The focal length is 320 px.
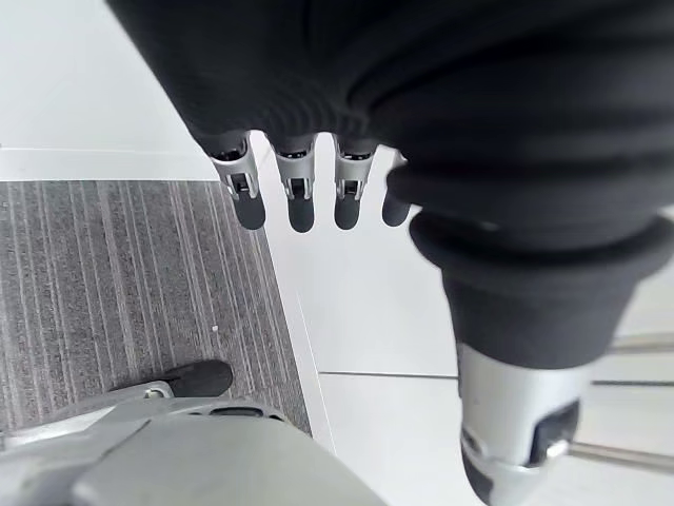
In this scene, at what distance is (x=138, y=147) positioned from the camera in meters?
0.470

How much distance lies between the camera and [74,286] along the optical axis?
19.95 inches

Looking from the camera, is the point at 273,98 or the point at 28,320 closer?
the point at 273,98

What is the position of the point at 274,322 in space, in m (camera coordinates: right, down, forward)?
(-0.143, 0.123, 0.633)

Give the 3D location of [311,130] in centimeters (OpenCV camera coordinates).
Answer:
(-0.9, -3.6, 8.7)

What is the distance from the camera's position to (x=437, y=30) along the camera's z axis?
50mm

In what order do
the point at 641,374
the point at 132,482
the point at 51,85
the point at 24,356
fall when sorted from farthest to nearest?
1. the point at 24,356
2. the point at 51,85
3. the point at 641,374
4. the point at 132,482

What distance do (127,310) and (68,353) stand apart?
0.097 metres

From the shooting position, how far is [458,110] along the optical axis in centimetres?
5.4

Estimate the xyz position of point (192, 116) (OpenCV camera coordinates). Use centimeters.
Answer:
(-4.3, -4.0, 8.8)

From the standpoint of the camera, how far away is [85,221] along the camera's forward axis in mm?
535

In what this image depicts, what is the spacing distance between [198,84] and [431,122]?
5.3cm

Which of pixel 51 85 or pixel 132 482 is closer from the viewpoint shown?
pixel 132 482

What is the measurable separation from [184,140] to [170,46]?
0.484m

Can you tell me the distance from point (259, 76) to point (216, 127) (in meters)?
0.031

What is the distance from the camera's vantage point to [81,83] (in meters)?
0.331

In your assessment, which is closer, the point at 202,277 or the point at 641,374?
the point at 641,374

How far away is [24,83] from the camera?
0.314 meters

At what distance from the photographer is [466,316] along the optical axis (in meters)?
0.070

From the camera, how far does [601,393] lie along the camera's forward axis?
0.536ft

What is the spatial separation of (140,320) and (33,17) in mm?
424

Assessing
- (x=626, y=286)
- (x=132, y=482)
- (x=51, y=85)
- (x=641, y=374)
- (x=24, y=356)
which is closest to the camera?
(x=626, y=286)

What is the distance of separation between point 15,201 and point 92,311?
21.2 centimetres
